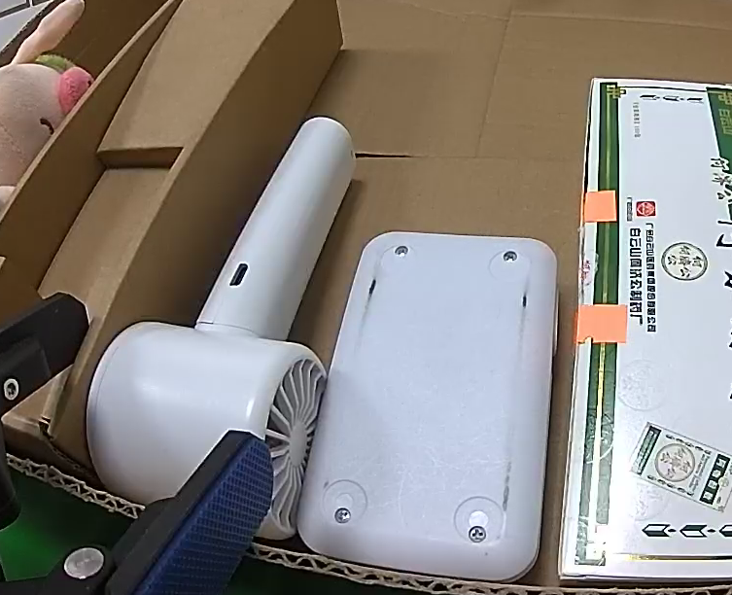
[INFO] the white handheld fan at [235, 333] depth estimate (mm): 176
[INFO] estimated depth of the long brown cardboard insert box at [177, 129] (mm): 244
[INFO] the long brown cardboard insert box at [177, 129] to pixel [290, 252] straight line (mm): 88
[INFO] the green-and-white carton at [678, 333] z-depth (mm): 145
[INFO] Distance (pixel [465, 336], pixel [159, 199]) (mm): 109
